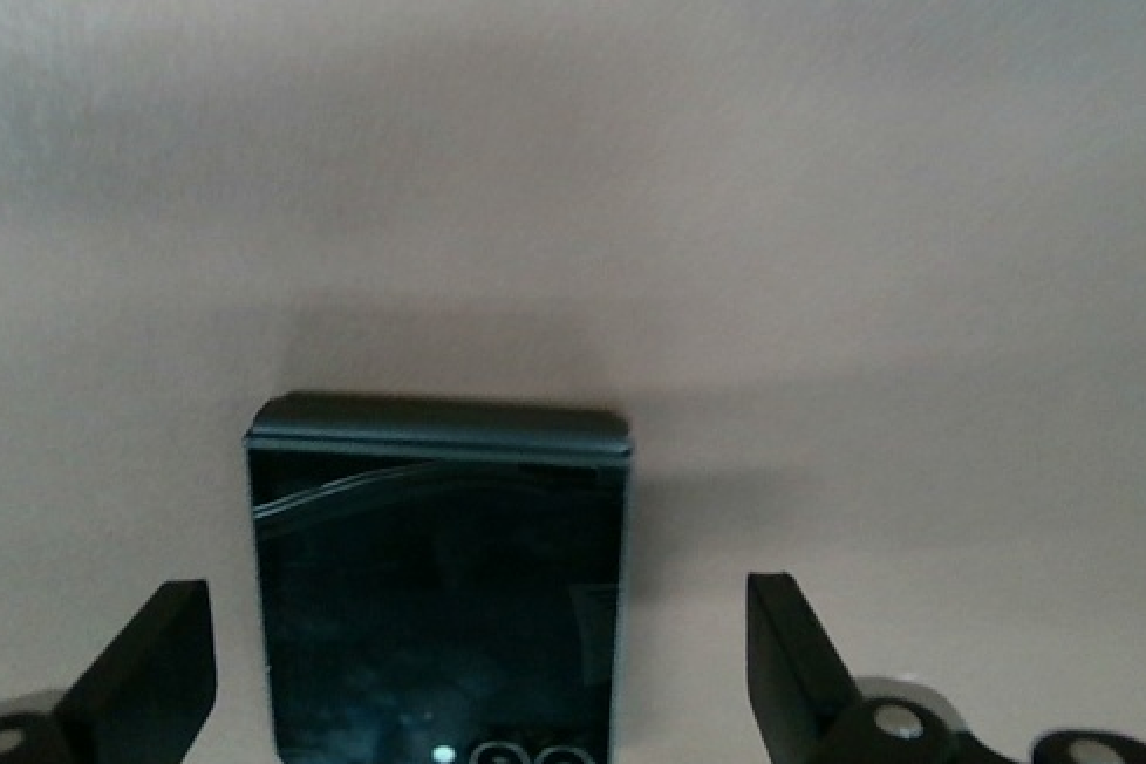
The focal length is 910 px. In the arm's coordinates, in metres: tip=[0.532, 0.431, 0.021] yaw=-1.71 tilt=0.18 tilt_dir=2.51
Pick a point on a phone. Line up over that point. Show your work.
Phone: at (437, 540)
Spot straight below the gripper: (484, 576)
Gap right in the image ≈ -0.009 m
Gap up in the image ≈ 0.008 m
Image right, in the arm's axes = (cos(yaw), sin(yaw)) = (cos(-1.71), sin(-1.71)) = (-0.139, -0.990)
Image up, in the arm's axes = (-sin(yaw), cos(yaw)) = (0.990, -0.139)
Move = gap right * image right + gap up * image up = -0.009 * (-0.139, -0.990) + 0.008 * (0.990, -0.139) = (0.009, 0.008) m
Goal = tip + move = (0.532, 0.431) + (0.009, 0.008) = (0.541, 0.439) m
Length of the move = sqrt(0.009^2 + 0.008^2) = 0.012 m
Already lined up (within 0.02 m)? 0.012 < 0.02, so yes
